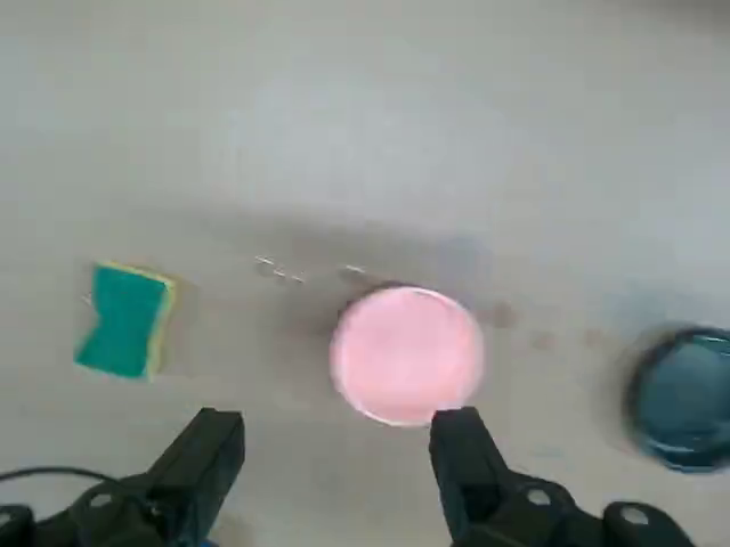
To protect a centred gripper from the apparently damp sponge, on which side should a bumper pad go, right or left?
left
If only the left half of the picture were kept, would the apparently damp sponge be cropped out?
no
